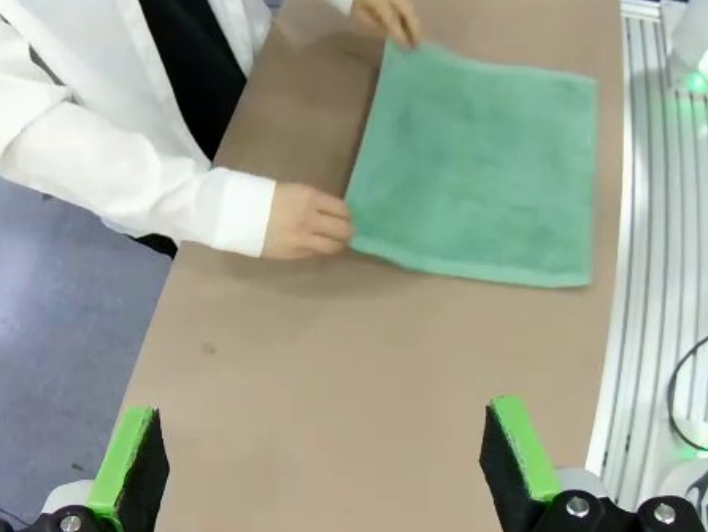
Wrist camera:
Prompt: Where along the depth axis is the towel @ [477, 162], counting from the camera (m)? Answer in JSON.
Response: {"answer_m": 0.768}

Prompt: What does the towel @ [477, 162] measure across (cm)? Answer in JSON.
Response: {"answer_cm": 33.1}

